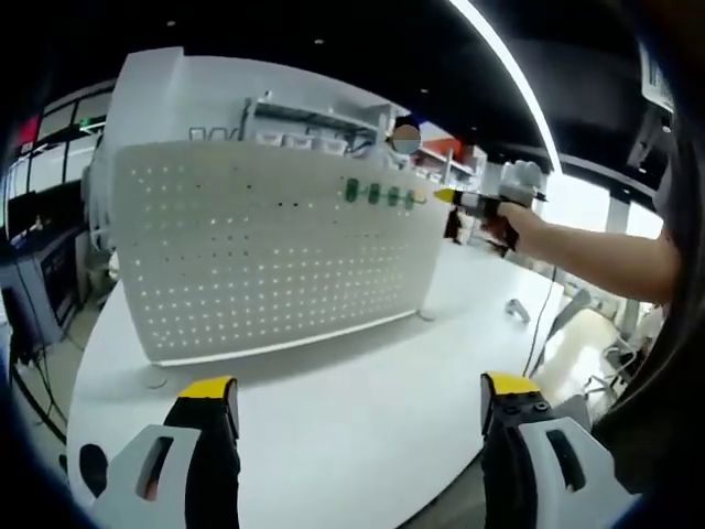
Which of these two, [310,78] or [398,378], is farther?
[310,78]

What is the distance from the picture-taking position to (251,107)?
5.193 ft

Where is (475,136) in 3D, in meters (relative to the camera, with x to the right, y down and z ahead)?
(2.372, -2.656, 3.685)

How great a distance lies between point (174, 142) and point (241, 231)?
175 millimetres

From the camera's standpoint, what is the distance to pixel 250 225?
324 mm

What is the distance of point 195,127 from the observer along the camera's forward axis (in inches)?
69.17

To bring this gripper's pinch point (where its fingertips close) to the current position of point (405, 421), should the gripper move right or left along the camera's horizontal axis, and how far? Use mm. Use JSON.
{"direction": "right", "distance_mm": 83}

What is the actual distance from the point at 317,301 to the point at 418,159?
147.30 inches

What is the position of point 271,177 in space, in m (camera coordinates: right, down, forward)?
(-0.127, -0.136, 0.314)

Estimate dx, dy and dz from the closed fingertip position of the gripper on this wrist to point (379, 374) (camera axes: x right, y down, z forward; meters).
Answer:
(0.047, 0.154, 0.299)

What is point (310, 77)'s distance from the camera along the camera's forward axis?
220.7cm

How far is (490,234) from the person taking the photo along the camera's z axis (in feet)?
1.248

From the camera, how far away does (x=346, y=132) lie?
9.228 feet

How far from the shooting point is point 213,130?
6.234 ft

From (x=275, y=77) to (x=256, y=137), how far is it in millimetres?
1145

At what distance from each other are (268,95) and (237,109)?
2.125 ft

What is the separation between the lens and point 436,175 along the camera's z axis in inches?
137.71

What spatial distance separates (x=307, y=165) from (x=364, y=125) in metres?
2.622

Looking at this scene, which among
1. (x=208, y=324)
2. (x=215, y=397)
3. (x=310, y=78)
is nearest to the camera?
(x=215, y=397)

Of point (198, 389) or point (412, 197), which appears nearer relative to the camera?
point (198, 389)

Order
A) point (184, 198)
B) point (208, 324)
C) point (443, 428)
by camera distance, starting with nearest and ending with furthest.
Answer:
point (184, 198)
point (443, 428)
point (208, 324)

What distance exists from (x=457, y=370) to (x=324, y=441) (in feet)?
1.070

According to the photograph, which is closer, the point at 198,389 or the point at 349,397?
the point at 198,389

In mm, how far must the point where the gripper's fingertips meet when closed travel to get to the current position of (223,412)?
76

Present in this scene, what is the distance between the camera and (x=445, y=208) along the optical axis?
0.586 meters

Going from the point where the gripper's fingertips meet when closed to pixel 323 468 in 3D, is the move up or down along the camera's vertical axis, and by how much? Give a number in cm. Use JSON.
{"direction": "down", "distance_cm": 21.4}

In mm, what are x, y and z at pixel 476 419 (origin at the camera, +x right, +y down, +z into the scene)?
(217, 272, 319)
